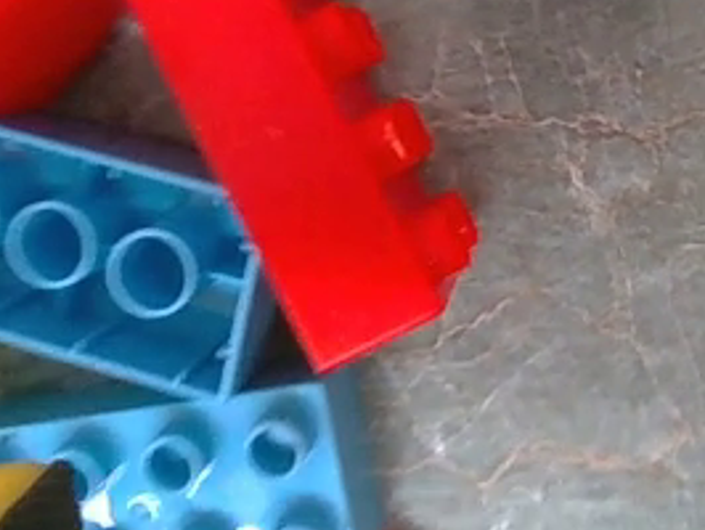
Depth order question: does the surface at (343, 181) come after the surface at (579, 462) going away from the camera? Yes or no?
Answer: No
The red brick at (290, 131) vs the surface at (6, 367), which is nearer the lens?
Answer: The red brick at (290, 131)
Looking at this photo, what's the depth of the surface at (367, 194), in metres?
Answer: 0.138 meters
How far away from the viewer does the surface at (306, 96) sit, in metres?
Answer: 0.136 meters
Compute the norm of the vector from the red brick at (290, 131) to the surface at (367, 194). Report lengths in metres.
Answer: 0.013 meters
